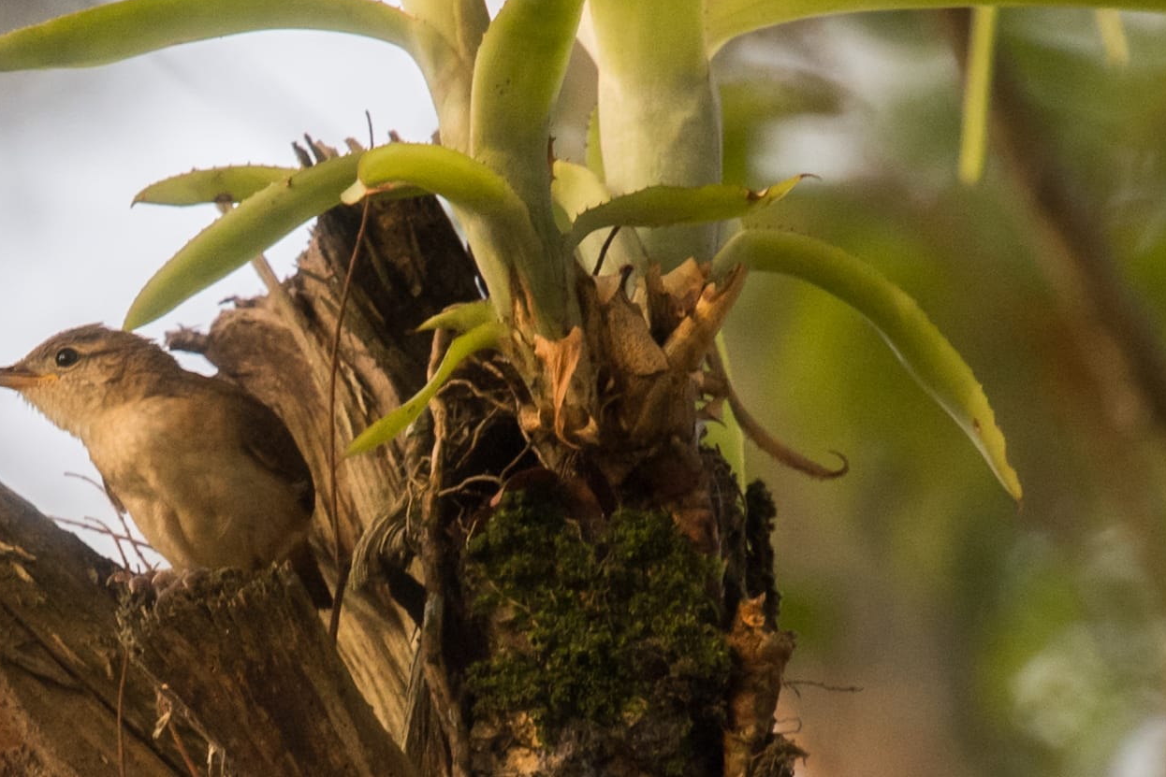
Q1. Say the depth of the bird located at <176, 449>.
A1. Roughly 325 mm.

Q2. what length is the thin twig located at <330, 422>
A2. Roughly 79 mm.

Q3. Any idea how far the thin twig located at <330, 422> is from the bird located at <176, 449>?
A3. Roughly 54 mm.

